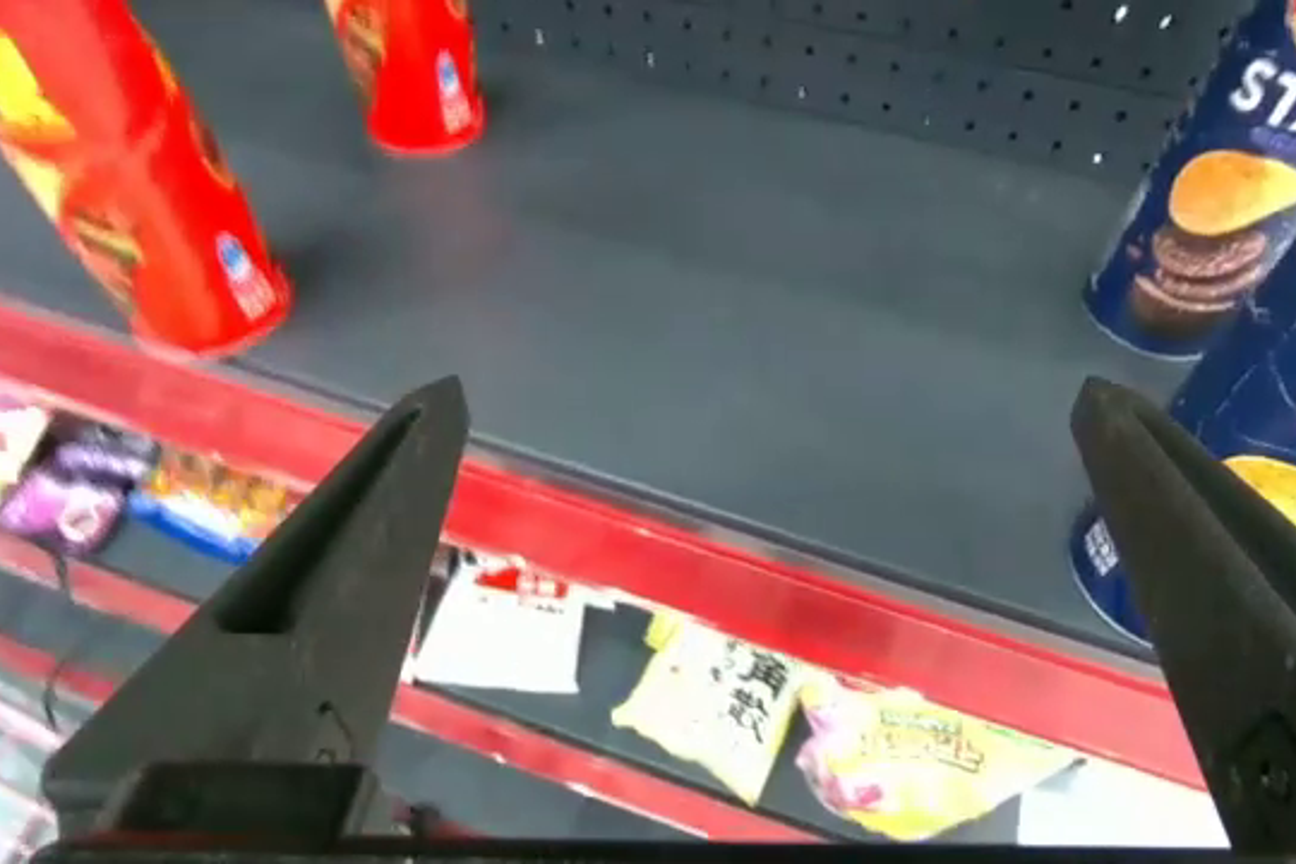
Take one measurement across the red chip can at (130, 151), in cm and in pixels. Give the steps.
Physical span ~ 5.8 cm
Edges: (46, 210), (192, 108)
Span in the image = sqrt((192 - 46)**2 + (210 - 108)**2) = 178 px
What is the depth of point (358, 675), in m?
0.09
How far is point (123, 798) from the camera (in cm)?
6.3
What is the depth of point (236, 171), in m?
0.42
